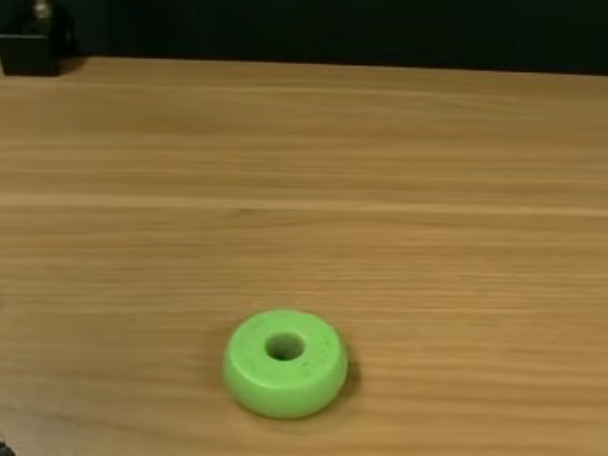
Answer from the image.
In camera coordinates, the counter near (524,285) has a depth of 354 millimeters.
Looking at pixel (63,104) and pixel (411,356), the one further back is pixel (63,104).
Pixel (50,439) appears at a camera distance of 273 millimeters.
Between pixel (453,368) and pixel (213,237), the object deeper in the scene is pixel (213,237).
